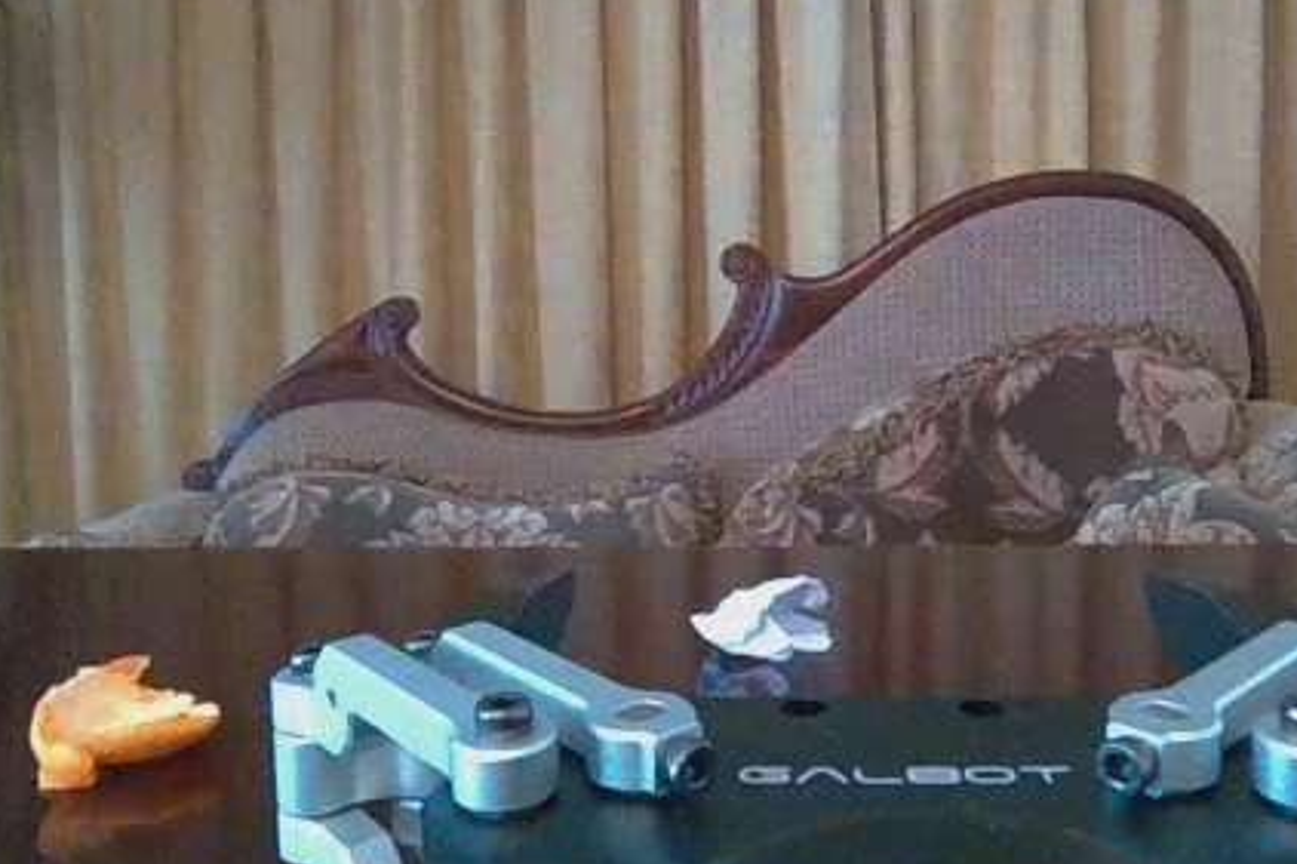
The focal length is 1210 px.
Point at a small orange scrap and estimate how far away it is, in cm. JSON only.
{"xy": [118, 717], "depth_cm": 43.4}
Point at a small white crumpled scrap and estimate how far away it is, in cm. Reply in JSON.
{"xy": [763, 619], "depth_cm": 52.7}
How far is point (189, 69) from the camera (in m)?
2.415
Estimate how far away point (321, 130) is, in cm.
241.7
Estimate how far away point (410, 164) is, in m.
2.391
